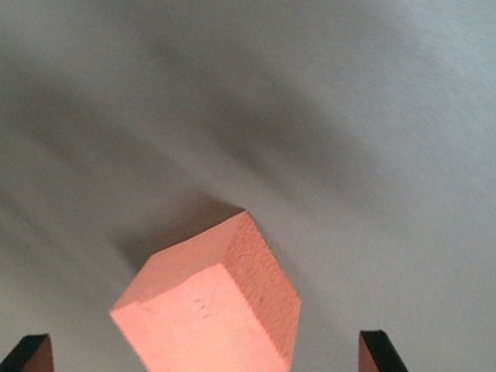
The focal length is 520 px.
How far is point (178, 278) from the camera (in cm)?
23.3
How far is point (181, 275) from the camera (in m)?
0.23
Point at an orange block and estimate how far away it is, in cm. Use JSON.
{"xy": [206, 314], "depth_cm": 22.6}
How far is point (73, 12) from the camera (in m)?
0.27
